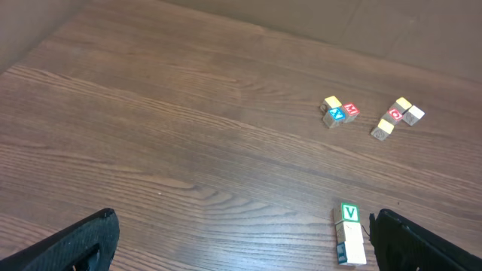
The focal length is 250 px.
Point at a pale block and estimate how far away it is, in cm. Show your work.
Position in the image: (350, 249)
Endpoints: (337, 253), (364, 253)
Size in the image = 364 - 337 = 27 px
Actual size ≈ 3.9 cm
Distance = focal length * actual size / size in the image = 250 * 3.9 / 27 = 36.1 cm
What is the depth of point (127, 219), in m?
0.380
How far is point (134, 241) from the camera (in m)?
0.365
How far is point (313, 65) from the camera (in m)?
0.660
